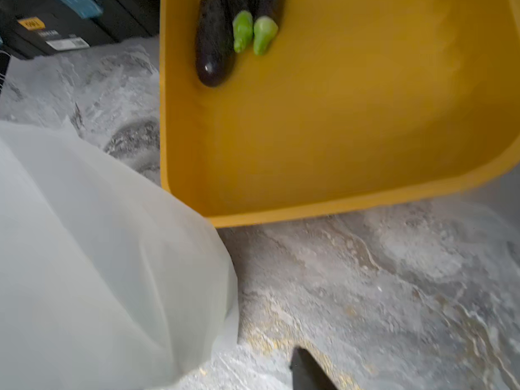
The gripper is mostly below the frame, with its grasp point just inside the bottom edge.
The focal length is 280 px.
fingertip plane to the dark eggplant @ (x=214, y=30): 277 millimetres
